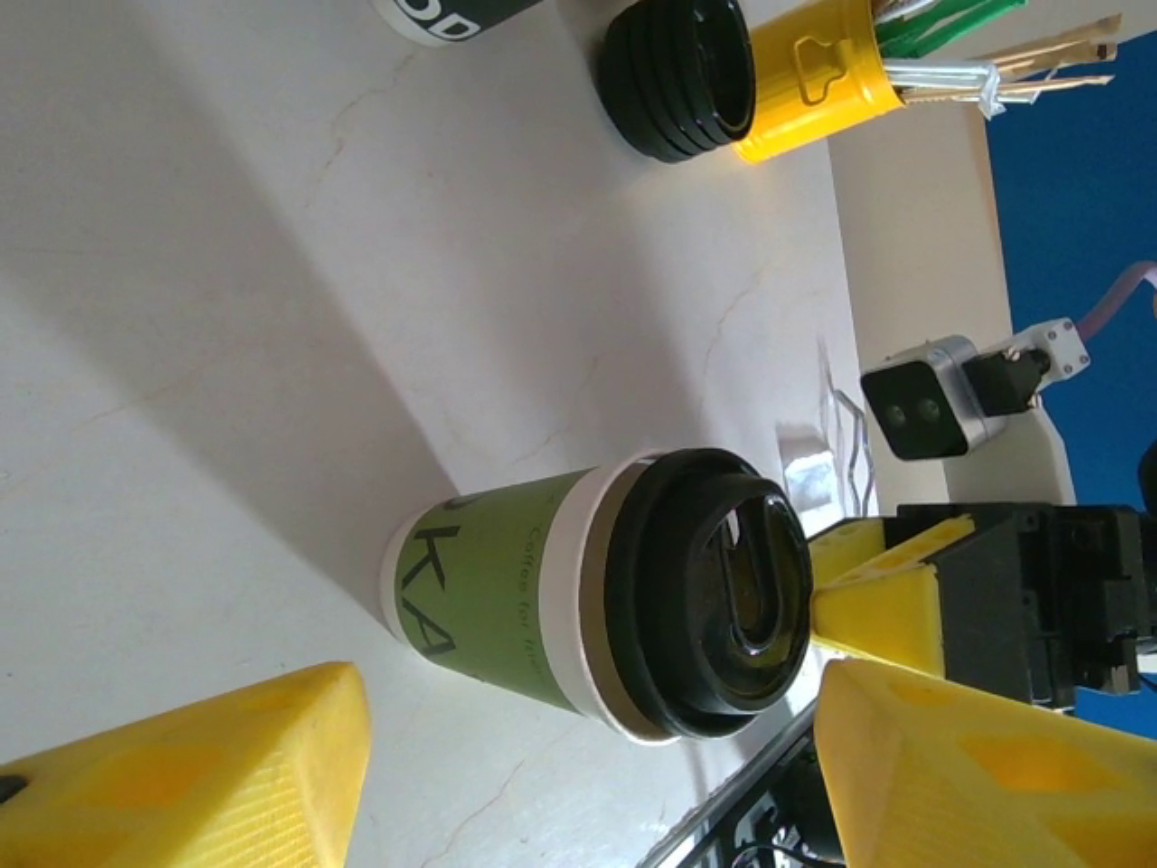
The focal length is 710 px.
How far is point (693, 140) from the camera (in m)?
0.400
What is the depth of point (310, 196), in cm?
26.0
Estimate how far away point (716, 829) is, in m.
0.420
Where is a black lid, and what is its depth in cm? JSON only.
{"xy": [709, 624], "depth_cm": 19.6}
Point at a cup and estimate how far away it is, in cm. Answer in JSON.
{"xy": [633, 595], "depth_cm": 19.2}
